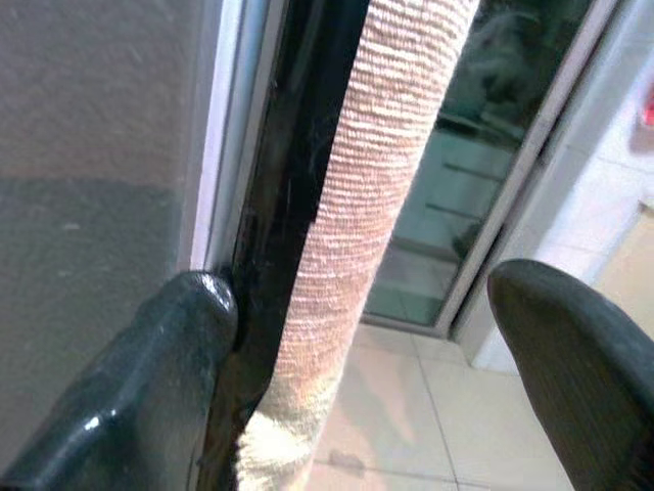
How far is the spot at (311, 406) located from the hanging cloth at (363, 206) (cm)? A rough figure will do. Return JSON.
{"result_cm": 6}

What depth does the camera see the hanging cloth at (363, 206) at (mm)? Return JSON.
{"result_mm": 93}

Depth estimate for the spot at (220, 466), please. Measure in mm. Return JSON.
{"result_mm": 115}

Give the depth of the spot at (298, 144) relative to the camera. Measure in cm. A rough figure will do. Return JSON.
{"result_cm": 8}

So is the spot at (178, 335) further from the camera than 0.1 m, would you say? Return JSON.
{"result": false}

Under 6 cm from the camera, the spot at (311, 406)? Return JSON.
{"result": false}

